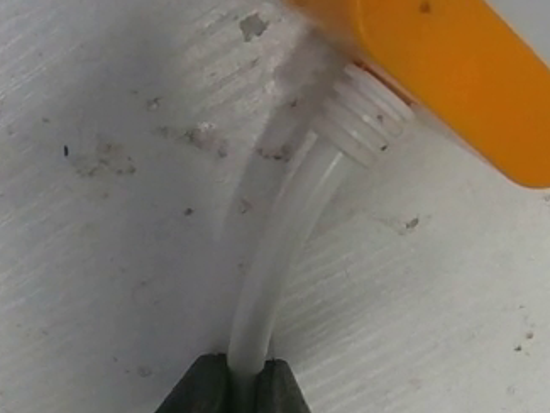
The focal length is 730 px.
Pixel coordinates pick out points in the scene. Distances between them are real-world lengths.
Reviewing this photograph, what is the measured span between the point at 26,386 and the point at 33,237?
0.032m

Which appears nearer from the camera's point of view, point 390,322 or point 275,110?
point 275,110

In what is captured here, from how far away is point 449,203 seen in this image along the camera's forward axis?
14.5cm

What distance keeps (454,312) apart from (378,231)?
2.9cm

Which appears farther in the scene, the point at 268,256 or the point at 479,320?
the point at 479,320

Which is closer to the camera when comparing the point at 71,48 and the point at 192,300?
the point at 71,48

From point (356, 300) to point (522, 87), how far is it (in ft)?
0.212

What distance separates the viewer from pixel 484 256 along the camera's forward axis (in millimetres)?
153

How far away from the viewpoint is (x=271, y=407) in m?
0.110

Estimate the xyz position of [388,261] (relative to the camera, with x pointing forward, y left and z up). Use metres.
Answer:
(0.148, -0.023, -0.011)

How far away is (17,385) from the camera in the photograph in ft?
0.455

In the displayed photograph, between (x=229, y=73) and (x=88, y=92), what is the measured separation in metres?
0.023

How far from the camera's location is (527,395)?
0.573 feet

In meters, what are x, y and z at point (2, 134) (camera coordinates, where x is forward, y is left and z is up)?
(0.119, 0.044, 0.011)

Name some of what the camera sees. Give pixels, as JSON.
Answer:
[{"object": "white cord", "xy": [290, 220]}]

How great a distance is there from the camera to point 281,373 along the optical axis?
0.125 metres

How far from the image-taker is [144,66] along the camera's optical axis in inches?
4.72

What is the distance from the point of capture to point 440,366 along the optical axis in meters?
0.163
